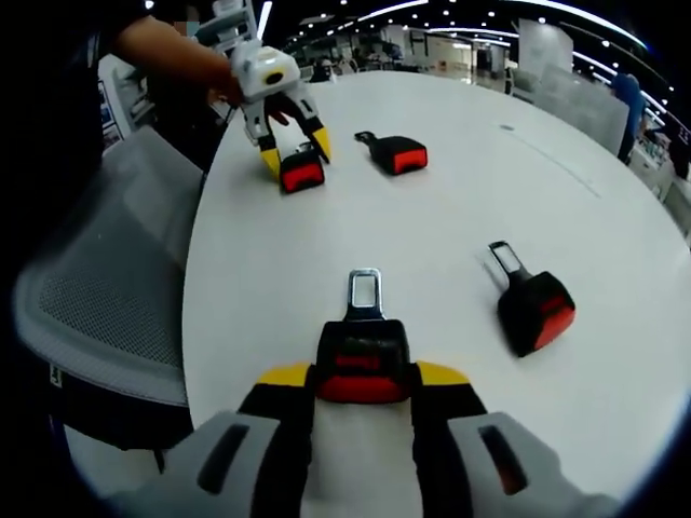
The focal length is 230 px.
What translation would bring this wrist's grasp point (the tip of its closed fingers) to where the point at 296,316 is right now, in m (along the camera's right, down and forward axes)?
(-0.045, -0.024, 0.030)

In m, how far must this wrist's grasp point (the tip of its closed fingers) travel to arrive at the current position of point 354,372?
0.022

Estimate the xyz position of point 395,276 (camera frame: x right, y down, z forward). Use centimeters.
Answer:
(3.1, 0.9, 16.5)

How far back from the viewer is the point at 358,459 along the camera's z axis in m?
0.093

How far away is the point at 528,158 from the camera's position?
26.2cm

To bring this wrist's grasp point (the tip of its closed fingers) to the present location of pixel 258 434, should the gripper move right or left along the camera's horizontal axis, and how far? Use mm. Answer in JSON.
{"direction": "left", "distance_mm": 32}

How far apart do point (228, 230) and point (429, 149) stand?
28.6cm

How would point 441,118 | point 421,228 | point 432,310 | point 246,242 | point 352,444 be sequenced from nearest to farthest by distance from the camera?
point 352,444 < point 432,310 < point 421,228 < point 246,242 < point 441,118

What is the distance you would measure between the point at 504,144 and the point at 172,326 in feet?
1.789

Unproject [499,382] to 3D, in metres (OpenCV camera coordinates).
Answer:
(0.090, 0.074, 0.106)

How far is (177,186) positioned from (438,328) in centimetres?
44.7

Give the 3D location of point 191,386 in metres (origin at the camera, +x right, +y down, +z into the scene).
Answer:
(-0.127, 0.097, 0.125)

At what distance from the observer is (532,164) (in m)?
0.249

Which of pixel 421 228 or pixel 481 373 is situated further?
pixel 421 228

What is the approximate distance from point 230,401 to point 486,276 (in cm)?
20.8

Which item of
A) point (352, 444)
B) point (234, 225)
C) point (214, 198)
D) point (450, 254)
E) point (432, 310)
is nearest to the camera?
point (352, 444)

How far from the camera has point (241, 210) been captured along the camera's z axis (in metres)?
0.251

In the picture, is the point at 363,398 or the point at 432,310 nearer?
the point at 363,398

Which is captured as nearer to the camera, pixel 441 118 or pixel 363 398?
pixel 363 398

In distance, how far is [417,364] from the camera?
101 millimetres

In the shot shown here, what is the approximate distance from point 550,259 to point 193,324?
326 millimetres

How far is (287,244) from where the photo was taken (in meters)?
0.201

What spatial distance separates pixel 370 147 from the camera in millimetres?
266

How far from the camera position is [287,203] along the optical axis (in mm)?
243

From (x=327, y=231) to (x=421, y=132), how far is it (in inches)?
10.69

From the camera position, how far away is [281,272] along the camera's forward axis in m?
0.182

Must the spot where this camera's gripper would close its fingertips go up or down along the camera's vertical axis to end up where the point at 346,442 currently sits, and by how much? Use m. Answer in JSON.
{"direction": "down", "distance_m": 0.040}
